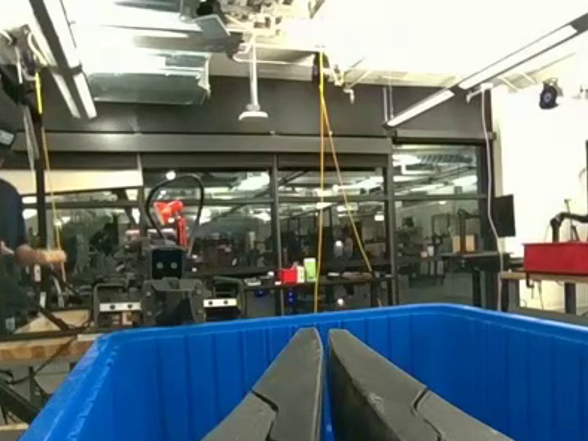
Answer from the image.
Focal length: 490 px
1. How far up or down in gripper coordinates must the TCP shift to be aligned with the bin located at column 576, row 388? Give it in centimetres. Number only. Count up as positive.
-19.5
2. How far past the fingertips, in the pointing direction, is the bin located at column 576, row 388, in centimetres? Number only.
26.2
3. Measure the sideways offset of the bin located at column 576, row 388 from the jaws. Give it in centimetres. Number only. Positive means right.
24.4
